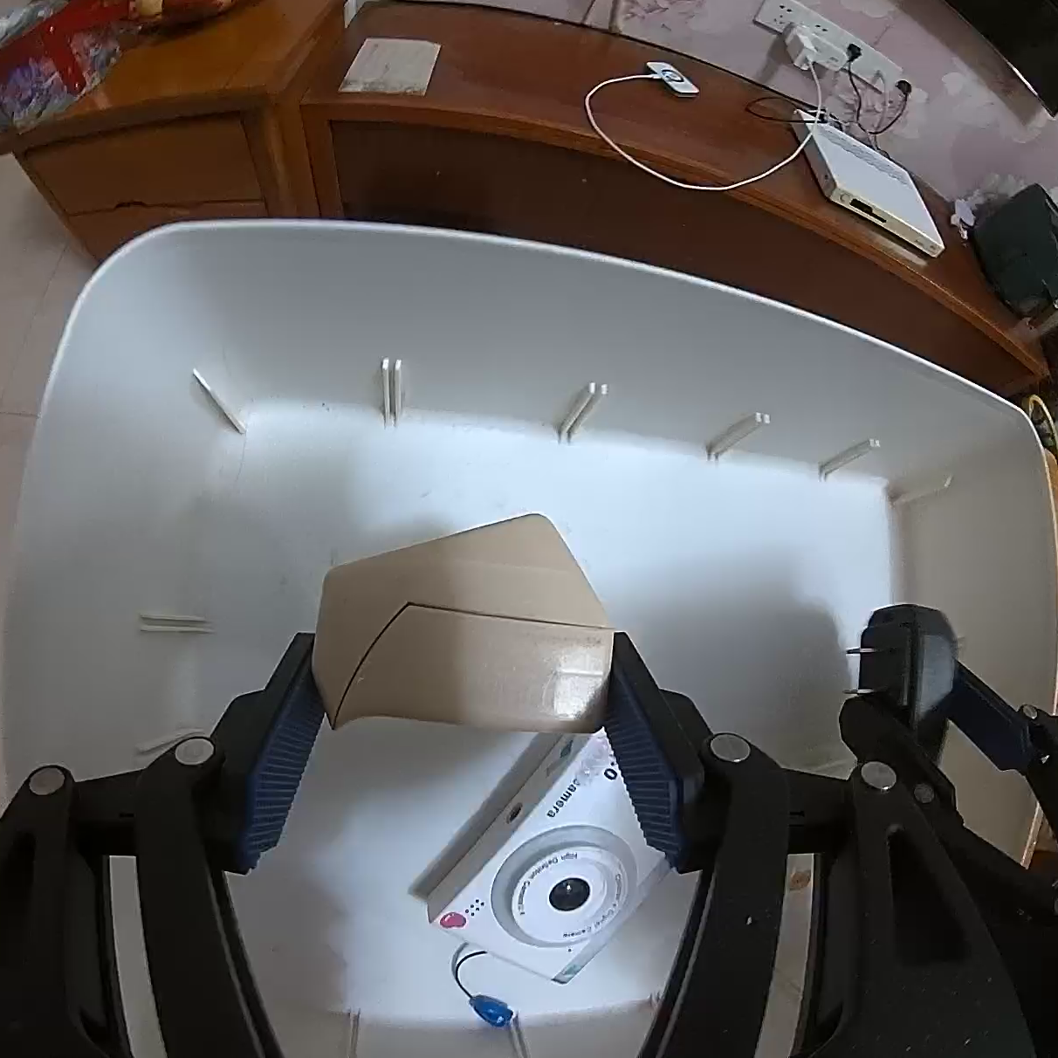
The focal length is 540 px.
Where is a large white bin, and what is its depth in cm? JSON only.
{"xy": [367, 291], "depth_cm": 11.0}
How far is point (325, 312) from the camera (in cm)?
11.9
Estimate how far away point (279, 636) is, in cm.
15.5
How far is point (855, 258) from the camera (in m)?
0.651
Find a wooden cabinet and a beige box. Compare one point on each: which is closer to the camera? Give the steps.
Wooden cabinet: at (542, 99), depth ≈ 59.3 cm
Beige box: at (463, 631), depth ≈ 10.0 cm
Compare the depths: 10.0 < 59.3
Closer: beige box
